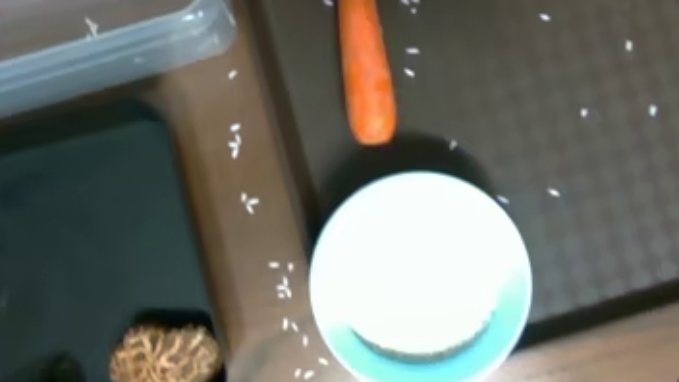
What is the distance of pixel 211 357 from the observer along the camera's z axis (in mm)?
375

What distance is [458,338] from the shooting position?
367 mm

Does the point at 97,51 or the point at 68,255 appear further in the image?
the point at 68,255

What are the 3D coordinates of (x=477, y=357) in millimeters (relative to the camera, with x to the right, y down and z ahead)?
(77, 93, 349)

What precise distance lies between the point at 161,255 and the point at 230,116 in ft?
0.310

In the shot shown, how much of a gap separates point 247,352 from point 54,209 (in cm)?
14.6

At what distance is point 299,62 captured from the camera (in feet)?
1.284

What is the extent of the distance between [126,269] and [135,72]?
0.119 m

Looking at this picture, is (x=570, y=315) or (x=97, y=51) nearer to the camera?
(x=97, y=51)

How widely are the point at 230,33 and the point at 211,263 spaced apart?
0.141m

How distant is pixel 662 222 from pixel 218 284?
27.8cm

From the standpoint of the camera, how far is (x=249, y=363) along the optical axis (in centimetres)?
39.1

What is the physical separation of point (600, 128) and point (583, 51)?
0.165 feet

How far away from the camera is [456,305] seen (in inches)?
14.48

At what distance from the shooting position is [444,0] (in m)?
0.387

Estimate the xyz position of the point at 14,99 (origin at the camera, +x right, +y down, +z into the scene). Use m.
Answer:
(-0.183, -0.052, 0.366)

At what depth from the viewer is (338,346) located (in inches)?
13.84

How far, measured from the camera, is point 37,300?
395 millimetres

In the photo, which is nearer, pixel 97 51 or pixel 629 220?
pixel 97 51

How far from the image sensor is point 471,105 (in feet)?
1.264

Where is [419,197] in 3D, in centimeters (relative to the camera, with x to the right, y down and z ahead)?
(4.5, 0.3, 34.6)
